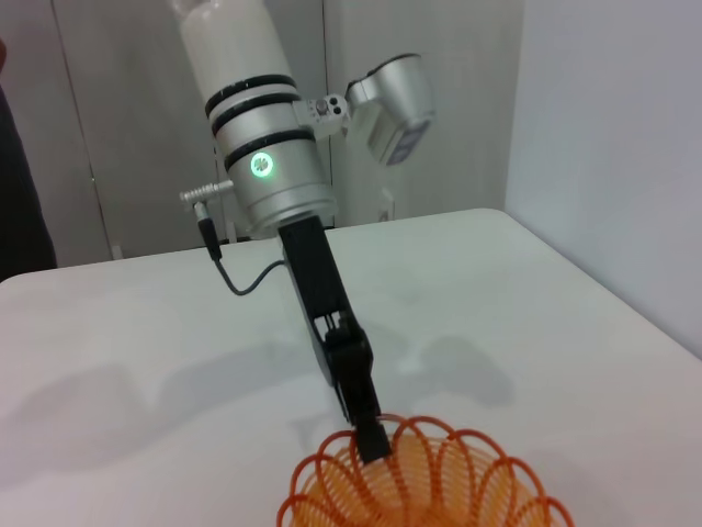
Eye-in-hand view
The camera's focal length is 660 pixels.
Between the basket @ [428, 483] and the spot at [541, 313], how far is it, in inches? 11.6 inches
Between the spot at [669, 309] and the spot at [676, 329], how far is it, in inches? 0.8 inches
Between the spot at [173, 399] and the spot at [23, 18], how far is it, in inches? 56.1 inches
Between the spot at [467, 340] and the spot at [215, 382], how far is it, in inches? 9.1 inches
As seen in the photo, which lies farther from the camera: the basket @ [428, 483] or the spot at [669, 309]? the spot at [669, 309]
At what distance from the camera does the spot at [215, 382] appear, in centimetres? 56.0 centimetres
